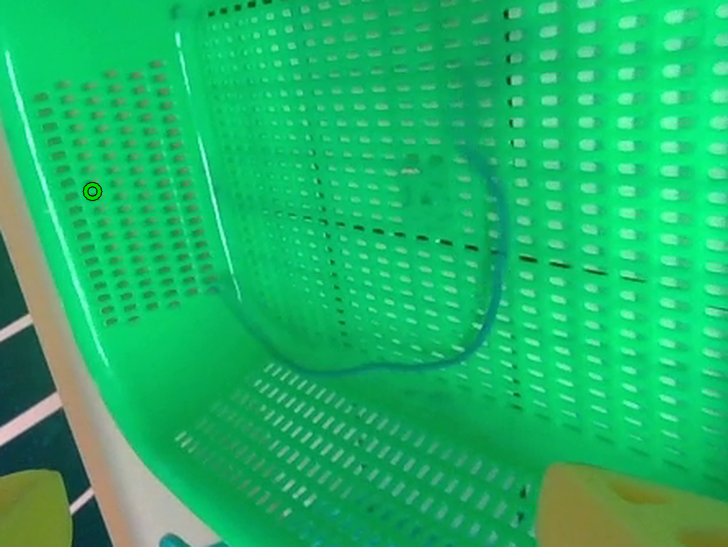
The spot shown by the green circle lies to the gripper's left.
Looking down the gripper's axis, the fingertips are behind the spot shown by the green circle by 249 mm.
